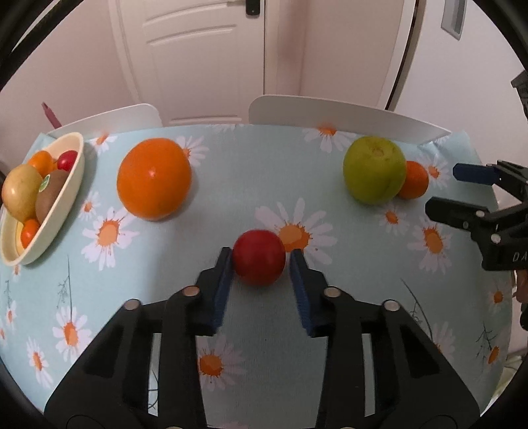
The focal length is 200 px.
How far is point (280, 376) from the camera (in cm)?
8.5
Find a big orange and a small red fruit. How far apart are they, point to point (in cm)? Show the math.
Big orange: at (154, 178), depth ≈ 11.5 cm
Small red fruit: at (259, 257), depth ≈ 10.4 cm
Difference across the image ≈ 7.9 cm
Depth difference = 11.5 - 10.4 = 1.1 cm
Total distance = √(difference across the image² + depth difference²) = √(7.9² + 1.1²) = 8.0 cm
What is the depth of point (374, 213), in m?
0.15
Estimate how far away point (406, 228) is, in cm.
14.0
